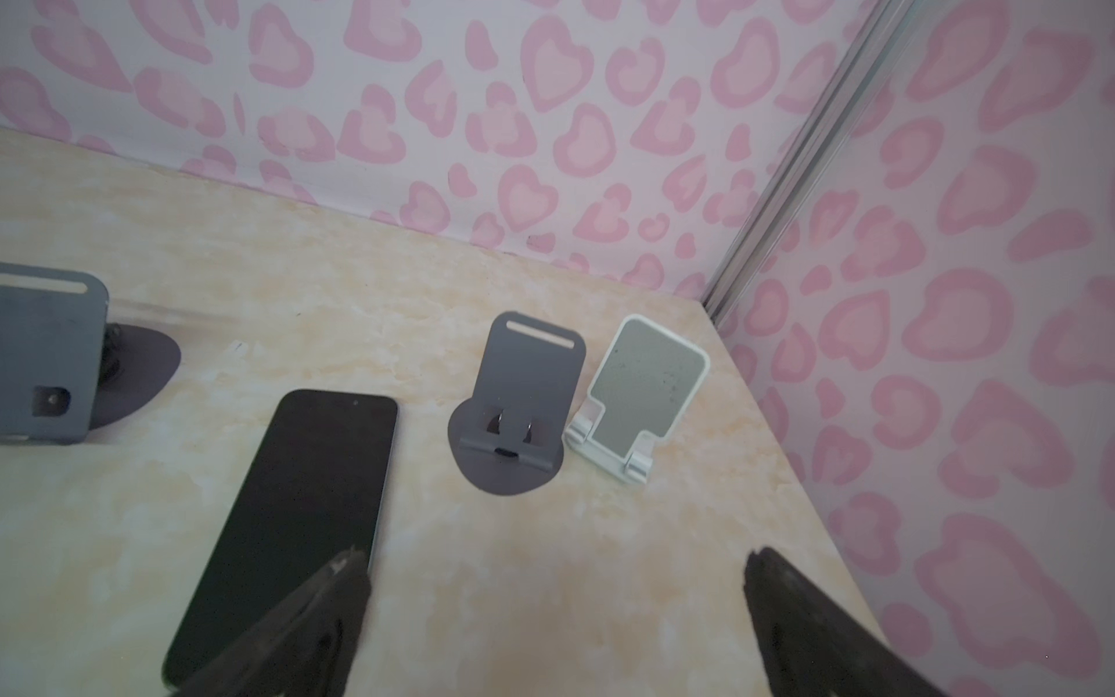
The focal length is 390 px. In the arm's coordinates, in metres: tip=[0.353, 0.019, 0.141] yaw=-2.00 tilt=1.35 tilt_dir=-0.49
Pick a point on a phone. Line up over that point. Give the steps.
Phone: pixel (304, 514)
Going straight down, the gripper lands: below the image
Offset right in the image ≈ -0.099 m
Offset up in the image ≈ 0.068 m
Image right, in the arm's axes = (cos(yaw), sin(yaw)) = (cos(-2.00), sin(-2.00)) = (-0.416, -0.909)
Image up, in the arm's axes = (-sin(yaw), cos(yaw)) = (0.909, -0.416)
Move = offset right * image right + offset up * image up = -0.099 * (-0.416, -0.909) + 0.068 * (0.909, -0.416) = (0.103, 0.062) m
New position = tip + move = (0.353, 0.019) + (0.103, 0.062) = (0.456, 0.081) m
Distance to move = sqrt(0.103^2 + 0.062^2) = 0.120 m
Lined up to begin with (within 0.02 m)? 0.120 >= 0.02, so no
